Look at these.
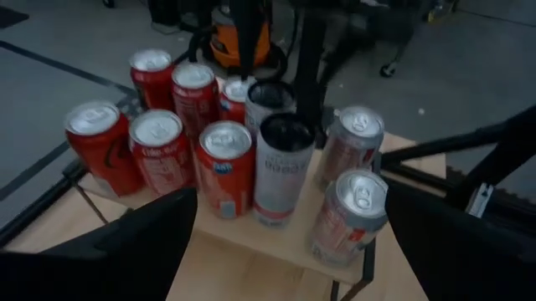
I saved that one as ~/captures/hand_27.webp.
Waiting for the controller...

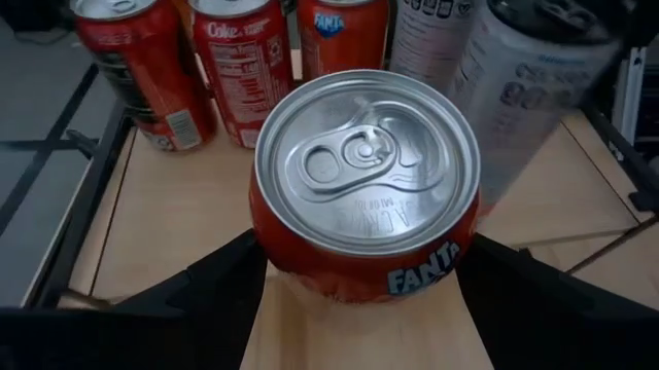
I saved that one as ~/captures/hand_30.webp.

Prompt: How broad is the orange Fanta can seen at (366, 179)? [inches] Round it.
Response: 2 inches.

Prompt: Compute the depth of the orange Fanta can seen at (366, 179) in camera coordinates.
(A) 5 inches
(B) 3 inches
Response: B

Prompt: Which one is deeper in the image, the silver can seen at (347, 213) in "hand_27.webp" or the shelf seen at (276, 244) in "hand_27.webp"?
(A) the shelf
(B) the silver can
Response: A

